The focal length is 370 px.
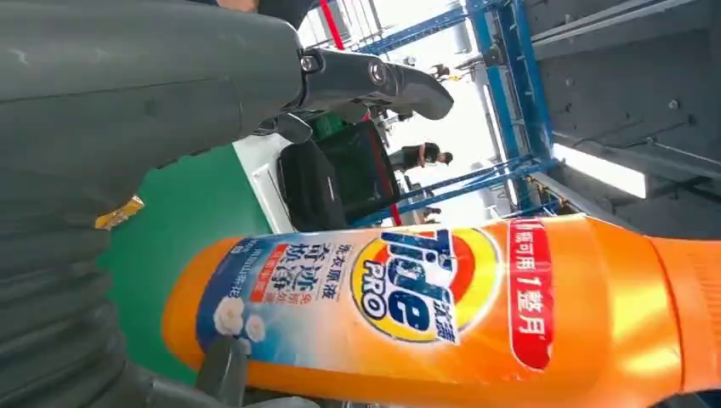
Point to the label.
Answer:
(375, 285)

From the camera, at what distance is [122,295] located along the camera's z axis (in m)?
0.394

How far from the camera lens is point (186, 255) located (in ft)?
1.700
